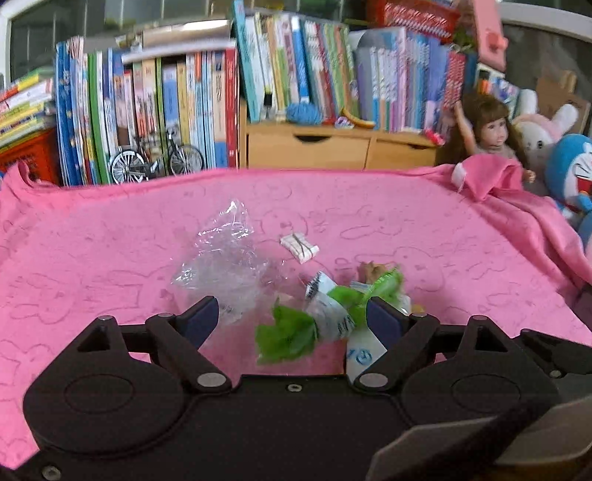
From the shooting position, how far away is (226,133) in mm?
452

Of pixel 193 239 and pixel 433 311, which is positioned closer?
pixel 433 311

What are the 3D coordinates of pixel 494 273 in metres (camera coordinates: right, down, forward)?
(0.267, 0.054, 0.296)

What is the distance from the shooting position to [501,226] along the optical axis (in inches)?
14.68

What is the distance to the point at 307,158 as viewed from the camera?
0.497 metres

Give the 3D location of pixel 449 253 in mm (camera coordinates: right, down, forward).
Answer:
(208, 26, 327)

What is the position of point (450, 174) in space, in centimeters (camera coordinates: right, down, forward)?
(31.7, -11.8, 48.8)

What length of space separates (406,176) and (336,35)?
1.041ft

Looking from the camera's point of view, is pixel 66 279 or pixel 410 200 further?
pixel 410 200

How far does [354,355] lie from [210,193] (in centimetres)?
31.9

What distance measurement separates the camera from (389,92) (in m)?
0.465

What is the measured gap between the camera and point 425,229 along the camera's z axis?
369 mm

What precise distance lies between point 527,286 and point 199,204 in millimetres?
481

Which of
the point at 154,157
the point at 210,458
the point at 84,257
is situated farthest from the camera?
the point at 154,157

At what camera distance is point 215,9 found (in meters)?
0.510

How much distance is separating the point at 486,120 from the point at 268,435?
58.0 centimetres

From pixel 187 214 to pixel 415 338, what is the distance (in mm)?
336

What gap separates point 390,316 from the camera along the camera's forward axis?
0.110 meters

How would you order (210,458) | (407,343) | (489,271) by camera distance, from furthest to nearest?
(489,271) → (407,343) → (210,458)

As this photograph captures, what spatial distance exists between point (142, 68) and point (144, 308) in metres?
0.392

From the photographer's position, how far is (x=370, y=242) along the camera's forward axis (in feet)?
1.091

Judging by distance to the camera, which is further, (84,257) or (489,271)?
(489,271)

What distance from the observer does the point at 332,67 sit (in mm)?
468
